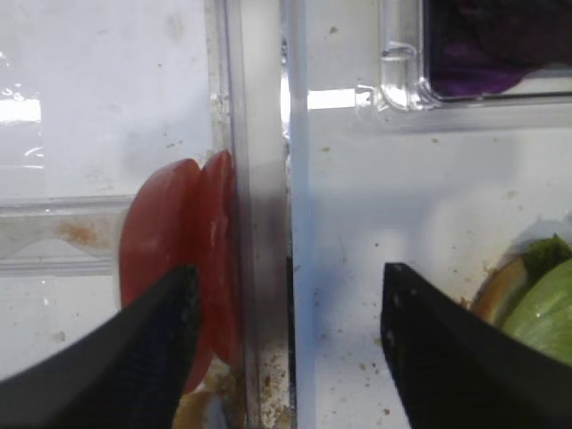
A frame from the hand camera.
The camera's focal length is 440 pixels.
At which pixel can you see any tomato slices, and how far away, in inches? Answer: (183, 255), 5.6 in
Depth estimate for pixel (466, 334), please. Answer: 3.1 in
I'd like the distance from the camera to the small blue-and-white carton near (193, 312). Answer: I don't see a small blue-and-white carton.
